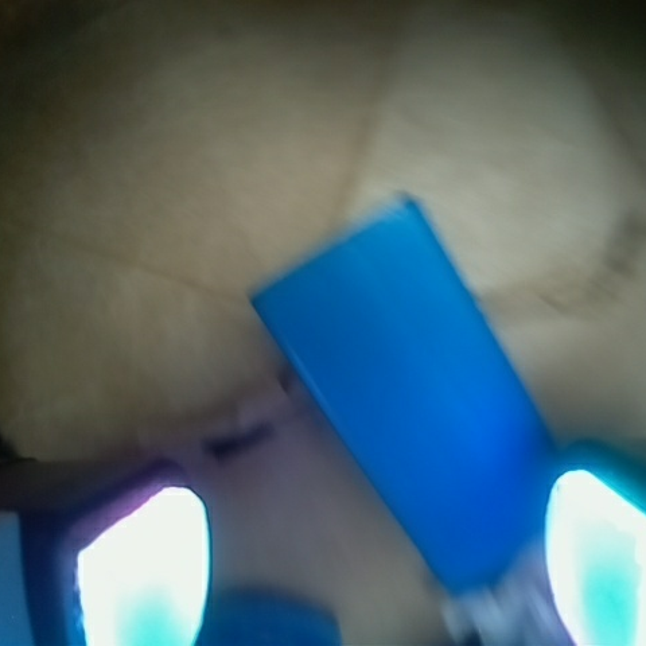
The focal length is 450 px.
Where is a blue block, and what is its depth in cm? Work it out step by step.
Position in the image: (381, 330)
Edge pixels: (329, 246), (523, 541)
Apparent size = √((523 − 329)² + (541 − 246)²) = 353 px
Physical size ≈ 5.9 cm
Distance = focal length × physical size / apparent size = 450 × 5.9 / 353 = 7.5 cm
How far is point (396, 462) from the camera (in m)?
0.071
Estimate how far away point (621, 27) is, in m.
0.087
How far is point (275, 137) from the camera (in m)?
0.087
